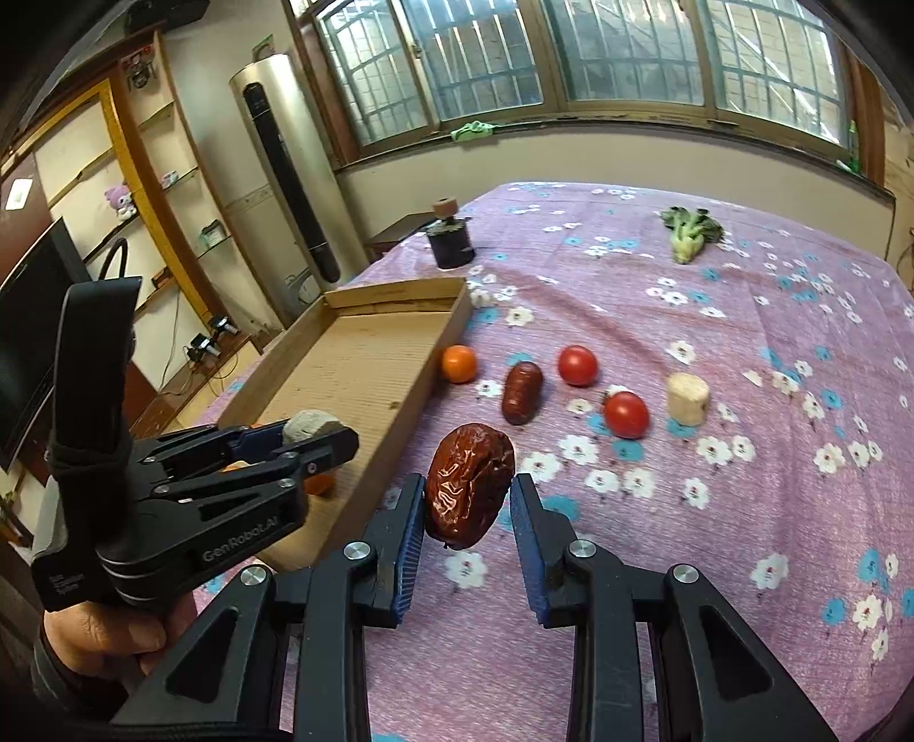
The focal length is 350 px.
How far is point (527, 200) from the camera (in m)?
0.60
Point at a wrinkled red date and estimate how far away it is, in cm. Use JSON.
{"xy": [471, 472], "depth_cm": 11.2}
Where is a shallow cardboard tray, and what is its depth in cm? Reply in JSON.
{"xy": [360, 357], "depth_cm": 35.8}
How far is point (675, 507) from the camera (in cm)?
17.5
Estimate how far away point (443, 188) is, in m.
1.52
